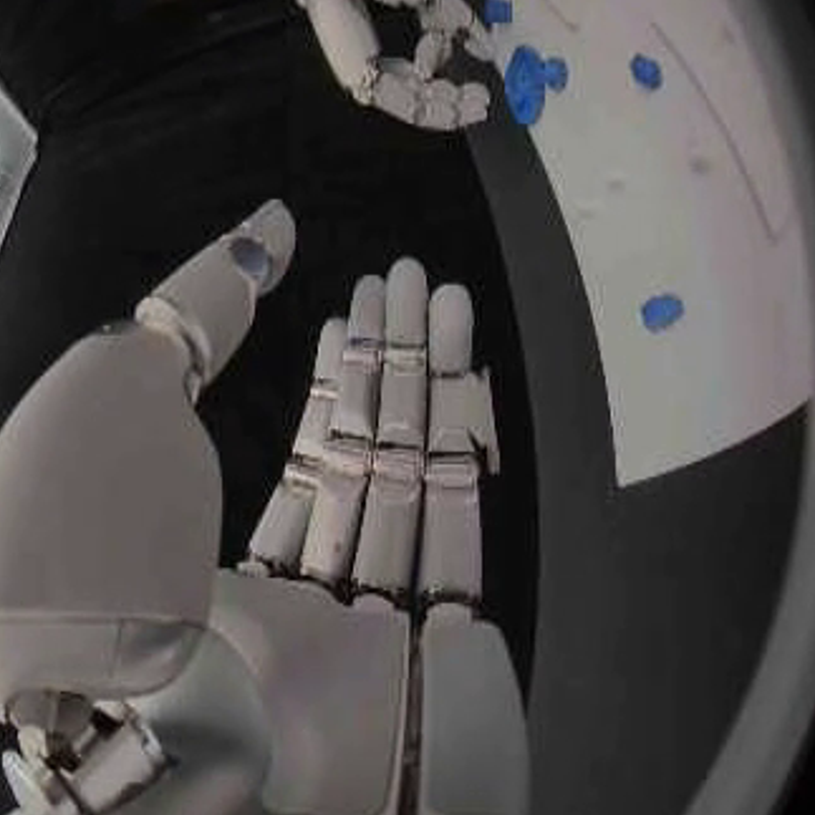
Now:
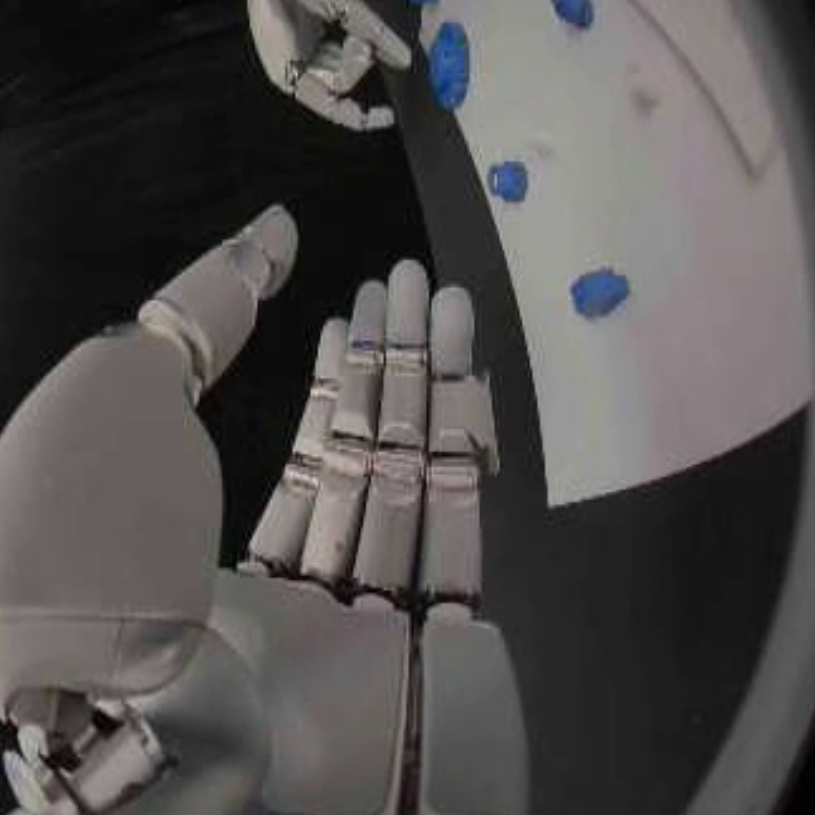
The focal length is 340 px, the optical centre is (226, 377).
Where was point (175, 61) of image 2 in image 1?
[219, 62]
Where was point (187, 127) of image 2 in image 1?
[238, 128]
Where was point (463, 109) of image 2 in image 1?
[538, 128]
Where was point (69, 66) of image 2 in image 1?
[113, 72]
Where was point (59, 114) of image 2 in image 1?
[105, 119]
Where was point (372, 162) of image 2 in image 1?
[425, 160]
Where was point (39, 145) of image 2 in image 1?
[86, 150]
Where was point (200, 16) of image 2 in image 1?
[242, 16]
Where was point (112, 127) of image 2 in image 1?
[160, 130]
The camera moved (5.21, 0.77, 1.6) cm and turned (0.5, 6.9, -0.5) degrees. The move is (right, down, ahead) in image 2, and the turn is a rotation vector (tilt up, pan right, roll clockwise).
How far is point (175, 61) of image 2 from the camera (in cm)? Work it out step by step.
Same point in image 1: (219, 62)
Lens distortion: too large to triangulate
Estimated depth ≈ 126.3 cm
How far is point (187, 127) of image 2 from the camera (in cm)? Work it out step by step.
Same point in image 1: (238, 128)
Lens distortion: too large to triangulate
Estimated depth ≈ 108.0 cm
